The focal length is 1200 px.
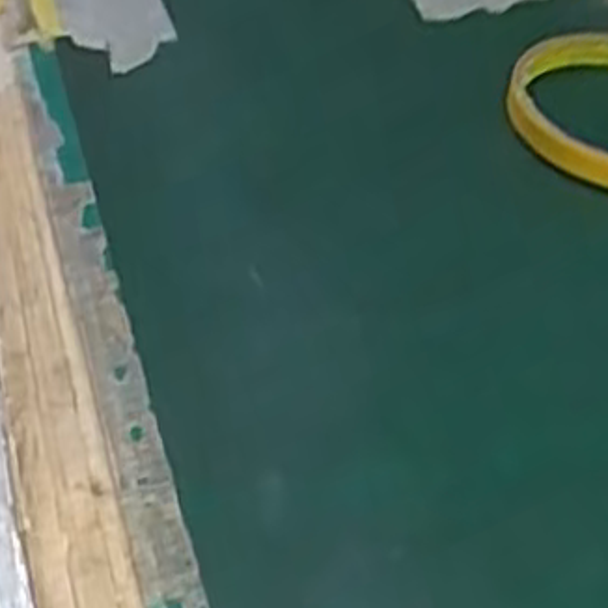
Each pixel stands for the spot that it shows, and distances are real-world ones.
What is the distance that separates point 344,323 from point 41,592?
0.401 ft

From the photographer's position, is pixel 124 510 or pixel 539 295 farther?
pixel 539 295

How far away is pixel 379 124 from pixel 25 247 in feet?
0.441

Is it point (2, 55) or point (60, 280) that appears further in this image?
point (2, 55)

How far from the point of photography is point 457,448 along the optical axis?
0.328m

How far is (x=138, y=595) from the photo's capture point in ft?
0.903

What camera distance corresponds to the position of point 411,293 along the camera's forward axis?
36.9cm

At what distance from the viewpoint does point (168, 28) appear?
0.446 m

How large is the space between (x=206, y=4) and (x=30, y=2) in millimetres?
67

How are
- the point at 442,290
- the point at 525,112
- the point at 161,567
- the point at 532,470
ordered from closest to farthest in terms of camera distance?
the point at 161,567 < the point at 532,470 < the point at 442,290 < the point at 525,112

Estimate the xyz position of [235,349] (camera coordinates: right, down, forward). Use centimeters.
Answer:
(-1.9, 1.3, 33.6)

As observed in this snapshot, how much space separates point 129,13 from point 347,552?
0.238 m

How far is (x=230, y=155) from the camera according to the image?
398 mm

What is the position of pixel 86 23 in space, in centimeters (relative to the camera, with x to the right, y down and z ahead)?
(-7.9, -10.2, 43.5)

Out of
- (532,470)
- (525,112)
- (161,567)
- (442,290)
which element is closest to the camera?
(161,567)

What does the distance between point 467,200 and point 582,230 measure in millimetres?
38

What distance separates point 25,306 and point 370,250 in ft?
0.357

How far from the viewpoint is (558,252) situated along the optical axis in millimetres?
386

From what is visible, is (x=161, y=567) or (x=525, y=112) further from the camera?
(x=525, y=112)

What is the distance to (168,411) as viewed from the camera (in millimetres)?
316

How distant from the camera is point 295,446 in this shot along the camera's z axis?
316mm

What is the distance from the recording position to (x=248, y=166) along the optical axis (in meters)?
0.397

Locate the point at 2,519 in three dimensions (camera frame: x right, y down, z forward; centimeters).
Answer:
(-7.5, 5.3, 29.5)
